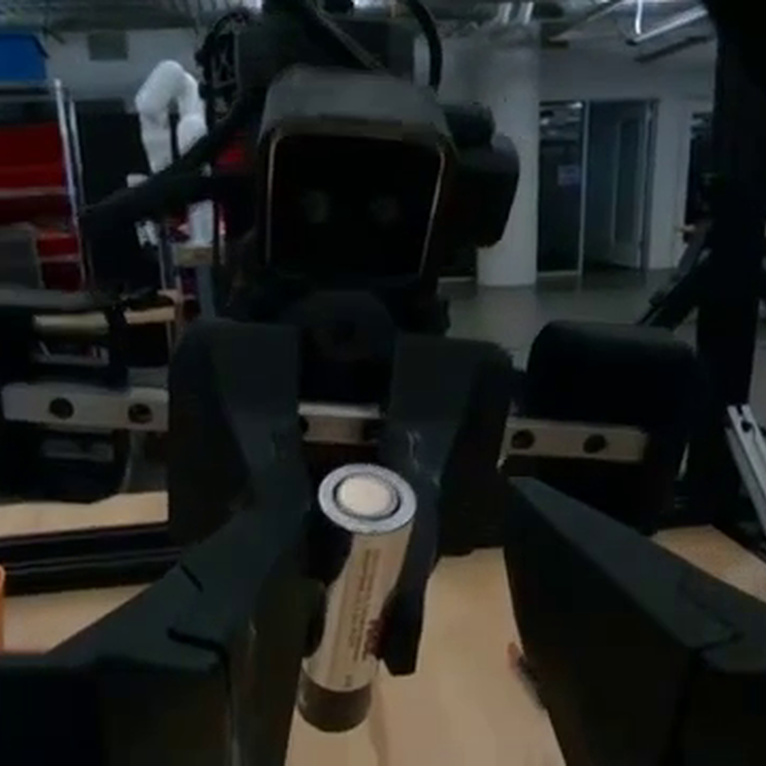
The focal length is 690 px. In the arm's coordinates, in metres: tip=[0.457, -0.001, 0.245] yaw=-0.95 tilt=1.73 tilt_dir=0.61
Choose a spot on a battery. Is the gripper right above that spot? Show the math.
Battery: at (364, 496)
Where the gripper would land: (405, 582)
Offset right in the image ≈ -0.006 m
Offset up in the image ≈ -0.010 m (measured in the arm's xy plane; from this camera angle, the point appears above the landing spot)
Image right, in the arm's axes = (cos(yaw), sin(yaw)) = (cos(-0.95), sin(-0.95)) = (0.582, -0.813)
Image up, in the arm's axes = (-sin(yaw), cos(yaw)) = (0.813, 0.582)
Move = offset right × image right + offset up × image up = -0.006 × (0.582, -0.813) + (-0.010) × (0.813, 0.582) = (-0.012, -0.001) m
New position = tip + move = (0.457, -0.001) + (-0.012, -0.001) = (0.445, -0.002) m
Length of the move = √((-0.012)² + (-0.001)²) = 0.012 m
Lined up (within 0.02 m)? 0.012 < 0.02, so yes
